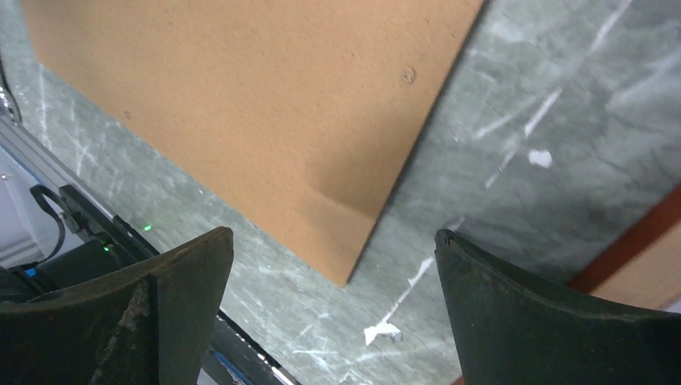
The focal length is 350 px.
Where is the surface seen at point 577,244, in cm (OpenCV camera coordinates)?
(8.2, 1.9, 12.3)

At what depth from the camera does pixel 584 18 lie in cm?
9.6

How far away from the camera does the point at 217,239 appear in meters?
0.130

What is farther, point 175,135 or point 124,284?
point 175,135

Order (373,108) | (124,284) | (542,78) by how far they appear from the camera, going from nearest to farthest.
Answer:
(124,284), (542,78), (373,108)

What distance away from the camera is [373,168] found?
0.498ft

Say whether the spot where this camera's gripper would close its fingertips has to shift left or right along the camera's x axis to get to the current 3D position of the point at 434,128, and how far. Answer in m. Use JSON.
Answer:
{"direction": "right", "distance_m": 0.039}

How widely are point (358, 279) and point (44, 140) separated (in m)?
0.390

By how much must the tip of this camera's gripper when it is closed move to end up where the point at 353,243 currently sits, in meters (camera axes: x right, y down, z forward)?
(0.009, 0.008, 0.028)

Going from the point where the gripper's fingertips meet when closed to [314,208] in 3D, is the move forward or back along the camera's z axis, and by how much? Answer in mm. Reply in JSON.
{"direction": "forward", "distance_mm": 34}

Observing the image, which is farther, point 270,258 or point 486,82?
point 270,258

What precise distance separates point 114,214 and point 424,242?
1.094 ft

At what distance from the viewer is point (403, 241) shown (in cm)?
16.4

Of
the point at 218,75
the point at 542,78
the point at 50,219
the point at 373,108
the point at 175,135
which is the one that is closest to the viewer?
the point at 542,78

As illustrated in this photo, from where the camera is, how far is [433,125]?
133mm

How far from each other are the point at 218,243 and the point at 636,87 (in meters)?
0.143

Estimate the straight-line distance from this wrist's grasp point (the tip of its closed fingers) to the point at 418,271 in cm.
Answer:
4.8

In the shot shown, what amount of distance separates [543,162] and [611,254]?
1.44 inches

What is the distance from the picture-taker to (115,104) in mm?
243

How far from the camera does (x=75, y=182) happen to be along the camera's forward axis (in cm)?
36.8

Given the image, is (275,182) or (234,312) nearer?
(275,182)

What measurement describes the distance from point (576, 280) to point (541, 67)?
7.6 centimetres

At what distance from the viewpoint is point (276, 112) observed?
170mm

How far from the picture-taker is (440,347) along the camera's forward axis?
0.181 metres

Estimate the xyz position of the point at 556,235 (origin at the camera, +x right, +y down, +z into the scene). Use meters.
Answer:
(0.076, 0.016, 0.125)

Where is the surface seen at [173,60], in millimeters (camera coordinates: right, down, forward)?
(-96, -73, 192)

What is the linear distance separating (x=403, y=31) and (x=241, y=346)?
0.966 ft
